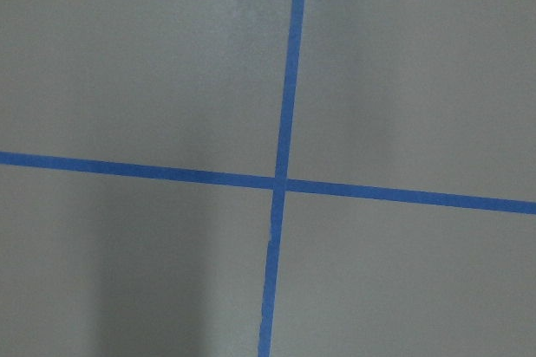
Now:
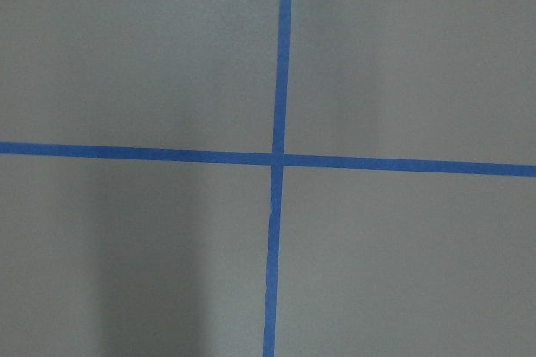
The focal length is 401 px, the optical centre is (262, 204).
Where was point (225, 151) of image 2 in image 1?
[226, 172]
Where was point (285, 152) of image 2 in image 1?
[288, 177]
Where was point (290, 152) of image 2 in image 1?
[293, 176]
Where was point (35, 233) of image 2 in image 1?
[25, 248]
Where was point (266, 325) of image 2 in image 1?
[259, 356]
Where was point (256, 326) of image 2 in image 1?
[249, 356]
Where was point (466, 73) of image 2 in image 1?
[479, 104]
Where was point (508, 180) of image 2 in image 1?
[518, 217]
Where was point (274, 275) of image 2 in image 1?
[270, 303]
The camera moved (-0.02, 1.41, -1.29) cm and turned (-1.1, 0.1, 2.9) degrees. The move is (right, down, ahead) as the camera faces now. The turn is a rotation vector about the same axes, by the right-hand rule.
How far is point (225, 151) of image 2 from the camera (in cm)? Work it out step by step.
Match in image 1: (226, 172)
Lens distortion: small
Without the rotation = (226, 172) rotated by (1.1, -0.1, -2.9) degrees = (223, 166)
Parallax in y = 166 - 151 = 15 px
Pixels from centre = 166 - 204 = -38 px
Depth = (focal length × move down - pixels from centre × move ahead) / parallax = (401 × 1.41 - (-38) × (-1.29)) / 15 = (565.41 - 49.02) / 15 = 516.39 / 15 = 34.4 cm
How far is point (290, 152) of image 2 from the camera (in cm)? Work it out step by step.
Match in image 1: (293, 176)
Lens distortion: small
Without the rotation = (293, 176) rotated by (1.1, -0.1, -2.9) degrees = (291, 167)
Parallax in y = 167 - 152 = 15 px
Pixels from centre = 167 - 204 = -37 px
Depth = (focal length × move down - pixels from centre × move ahead) / parallax = (401 × 1.41 - (-37) × (-1.29)) / 15 = (565.41 - 47.73) / 15 = 517.68 / 15 = 34.5 cm
